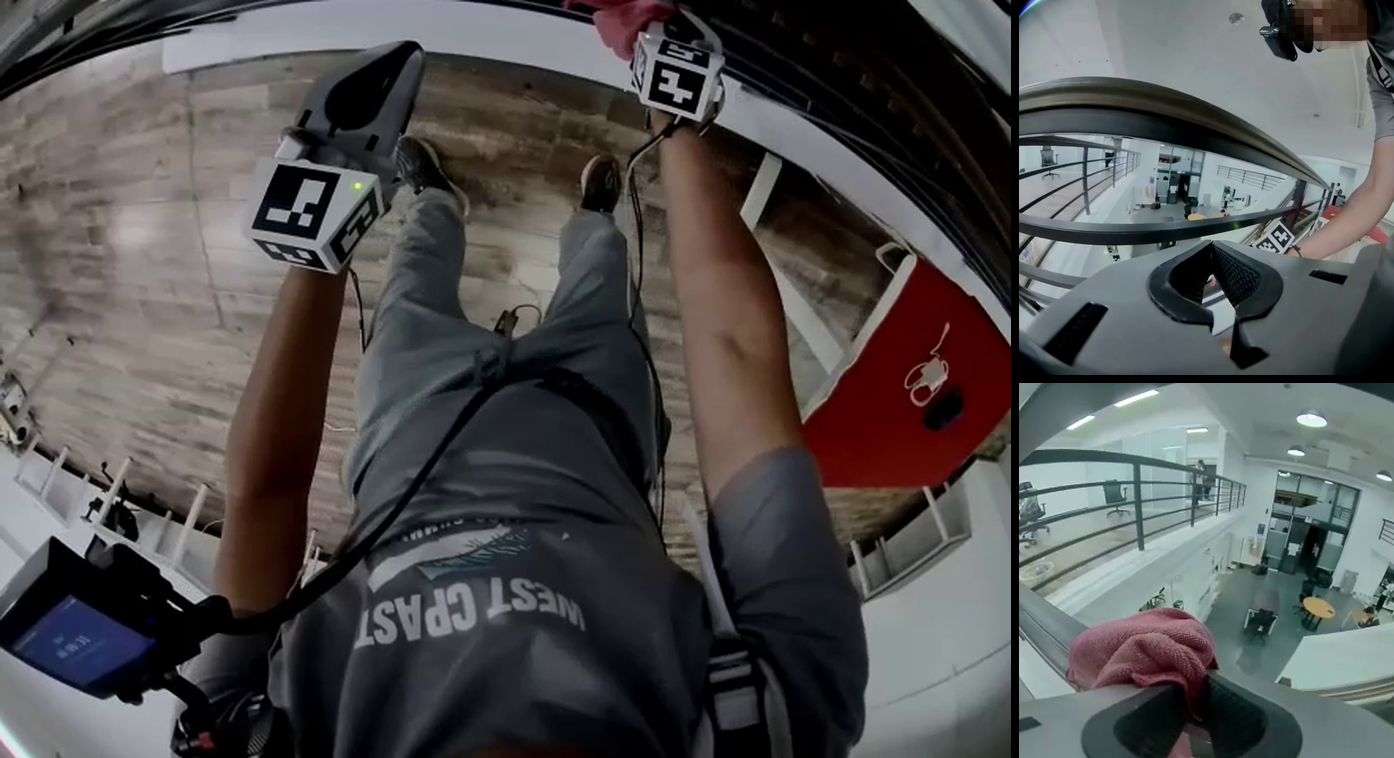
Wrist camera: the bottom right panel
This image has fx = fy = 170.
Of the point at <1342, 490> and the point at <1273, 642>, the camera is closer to the point at <1273, 642>.
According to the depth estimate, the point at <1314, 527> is 23.7 feet from the camera.
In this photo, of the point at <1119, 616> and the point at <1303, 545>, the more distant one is the point at <1303, 545>.
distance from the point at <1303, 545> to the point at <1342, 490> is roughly 9.7 feet
